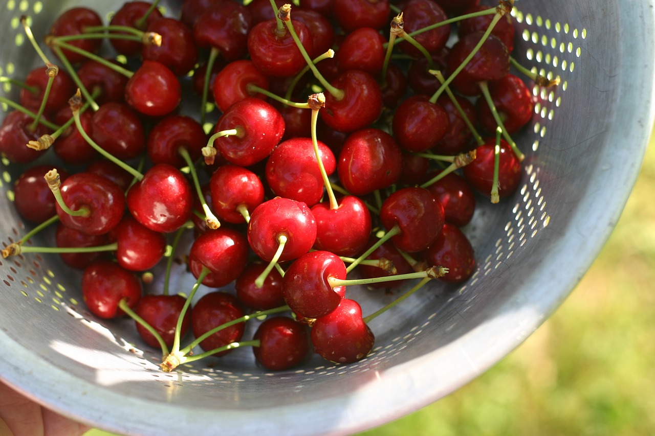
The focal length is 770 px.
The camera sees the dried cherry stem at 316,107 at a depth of 23.8 centimeters.
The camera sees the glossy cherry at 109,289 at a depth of 27.3 centimeters.
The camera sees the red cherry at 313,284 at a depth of 24.0 centimeters.
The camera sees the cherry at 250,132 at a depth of 25.3 centimeters.
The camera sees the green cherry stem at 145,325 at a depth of 26.6 centimeters.
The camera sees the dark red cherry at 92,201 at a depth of 26.1 centimeters.
